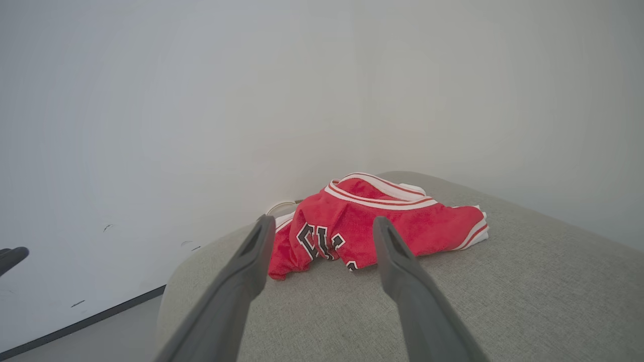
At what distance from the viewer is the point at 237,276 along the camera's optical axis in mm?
76

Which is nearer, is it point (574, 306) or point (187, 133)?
point (574, 306)

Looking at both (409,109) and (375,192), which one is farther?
(409,109)

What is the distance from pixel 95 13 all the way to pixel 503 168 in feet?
3.16

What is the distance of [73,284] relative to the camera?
680 millimetres

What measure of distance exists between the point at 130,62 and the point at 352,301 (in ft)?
2.44

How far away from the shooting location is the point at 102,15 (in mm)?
553

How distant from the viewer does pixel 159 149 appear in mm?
696

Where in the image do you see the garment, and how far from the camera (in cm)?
(427,218), 29.6 cm

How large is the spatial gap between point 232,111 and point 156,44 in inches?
9.57

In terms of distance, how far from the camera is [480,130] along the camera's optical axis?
51.2cm

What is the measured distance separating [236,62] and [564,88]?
2.393 ft

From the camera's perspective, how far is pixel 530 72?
1.323ft

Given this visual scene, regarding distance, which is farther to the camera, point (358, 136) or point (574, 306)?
point (358, 136)

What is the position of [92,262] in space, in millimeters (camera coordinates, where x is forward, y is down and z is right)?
(705, 239, -668)

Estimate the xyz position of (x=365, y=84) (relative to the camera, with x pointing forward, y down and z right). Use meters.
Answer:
(0.787, -0.305, 0.141)

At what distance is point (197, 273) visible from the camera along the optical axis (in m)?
0.35

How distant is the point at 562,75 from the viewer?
0.37 m
